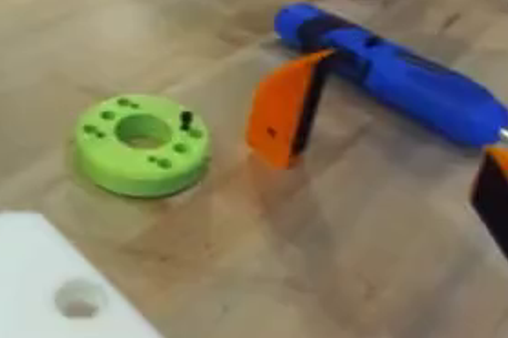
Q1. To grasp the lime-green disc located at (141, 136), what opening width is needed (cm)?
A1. The lime-green disc located at (141, 136): about 8.6 cm.

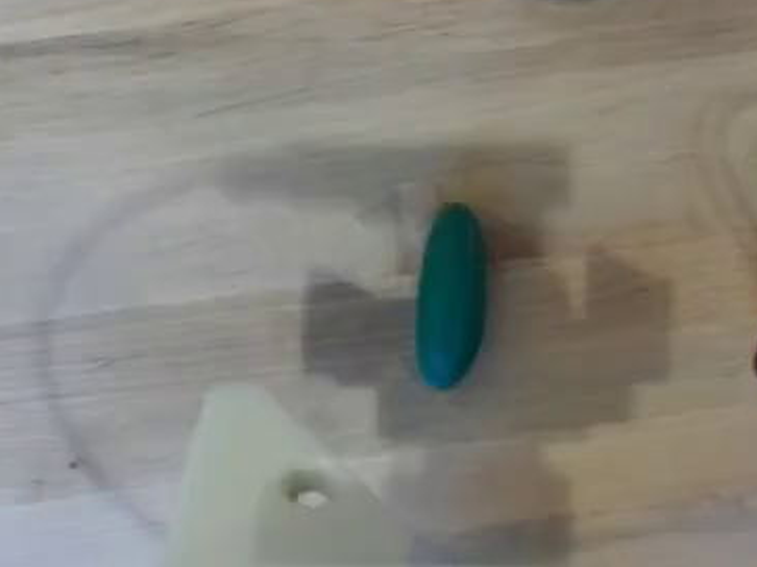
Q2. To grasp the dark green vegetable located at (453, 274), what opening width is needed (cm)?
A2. The dark green vegetable located at (453, 274): about 3.1 cm.

